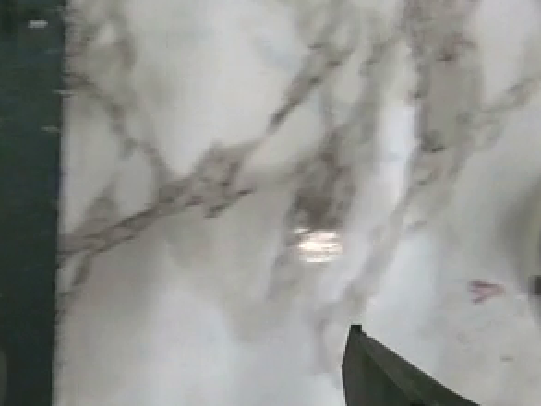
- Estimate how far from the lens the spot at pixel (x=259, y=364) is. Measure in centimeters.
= 19.5
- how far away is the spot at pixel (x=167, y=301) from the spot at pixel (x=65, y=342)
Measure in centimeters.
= 3.1
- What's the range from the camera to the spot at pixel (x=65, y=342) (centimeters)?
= 19.0
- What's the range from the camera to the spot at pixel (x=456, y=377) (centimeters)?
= 20.0
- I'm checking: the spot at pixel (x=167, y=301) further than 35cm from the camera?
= no
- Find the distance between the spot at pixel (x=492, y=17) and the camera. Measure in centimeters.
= 16.5
